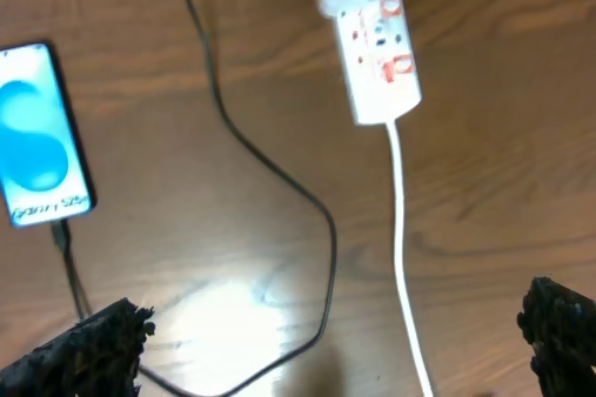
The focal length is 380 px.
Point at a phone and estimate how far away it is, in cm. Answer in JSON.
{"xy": [12, 74], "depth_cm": 33.4}
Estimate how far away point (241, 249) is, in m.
0.376
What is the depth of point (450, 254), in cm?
40.1
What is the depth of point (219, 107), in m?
0.362
